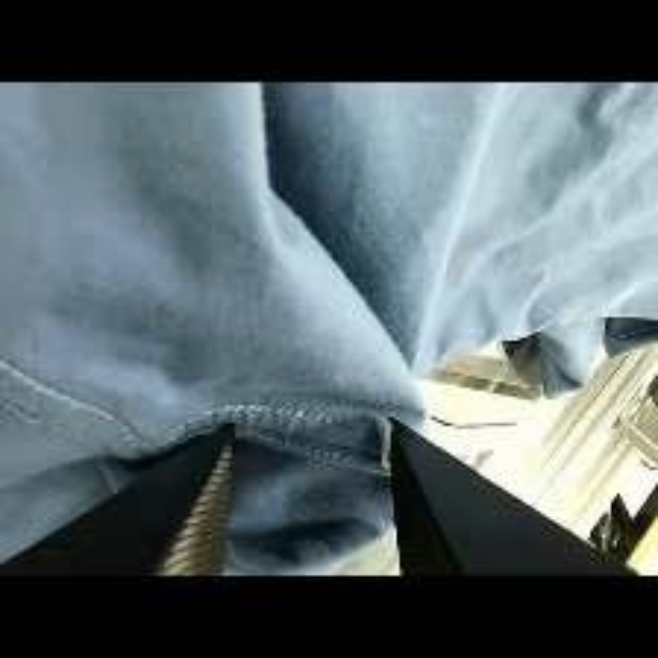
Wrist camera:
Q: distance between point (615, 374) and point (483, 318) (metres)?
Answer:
About 0.272 metres
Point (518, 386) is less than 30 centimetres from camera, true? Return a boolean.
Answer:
False
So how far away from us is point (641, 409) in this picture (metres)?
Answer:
About 0.543 metres
